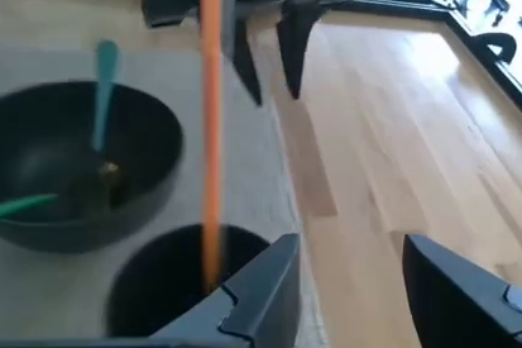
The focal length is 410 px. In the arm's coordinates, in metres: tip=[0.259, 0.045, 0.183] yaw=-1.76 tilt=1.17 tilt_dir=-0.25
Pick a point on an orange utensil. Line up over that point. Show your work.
Orange utensil: at (210, 101)
Where the gripper would land: below the image
Offset right in the image ≈ -0.054 m
Offset up in the image ≈ 0.074 m
Image right, in the arm's axes = (cos(yaw), sin(yaw)) = (cos(-1.76), sin(-1.76)) = (-0.188, -0.982)
Image up, in the arm's axes = (-sin(yaw), cos(yaw)) = (0.982, -0.188)
Move = offset right * image right + offset up * image up = -0.054 * (-0.188, -0.982) + 0.074 * (0.982, -0.188) = (0.083, 0.039) m
New position = tip + move = (0.259, 0.045) + (0.083, 0.039) = (0.342, 0.084) m
Length of the move = sqrt(0.083^2 + 0.039^2) = 0.092 m
Lined up before the move (within 0.02 m)? 0.092 >= 0.02, so no
